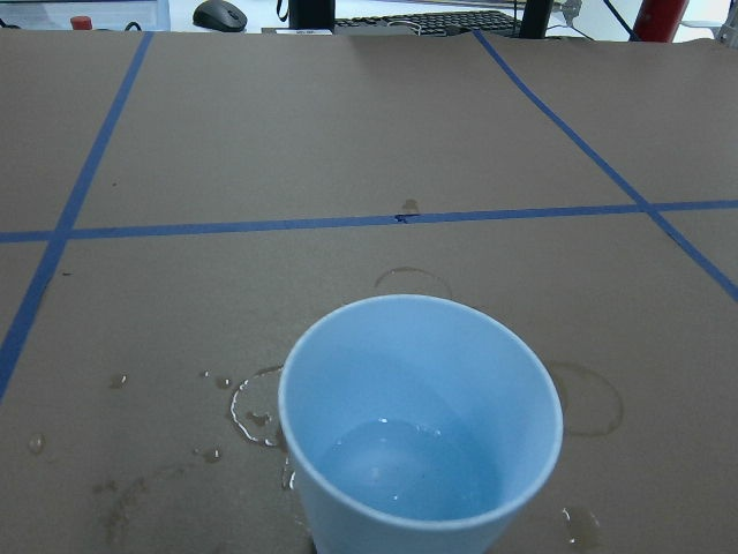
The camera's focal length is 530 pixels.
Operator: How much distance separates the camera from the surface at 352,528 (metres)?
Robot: 0.128 metres
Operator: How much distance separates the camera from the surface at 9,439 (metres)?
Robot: 0.217 metres
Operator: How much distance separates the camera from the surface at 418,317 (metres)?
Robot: 0.175 metres
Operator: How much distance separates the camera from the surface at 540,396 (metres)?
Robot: 0.150 metres
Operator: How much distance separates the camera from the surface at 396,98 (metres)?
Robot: 0.513 metres
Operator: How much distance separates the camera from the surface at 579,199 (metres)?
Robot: 0.395 metres
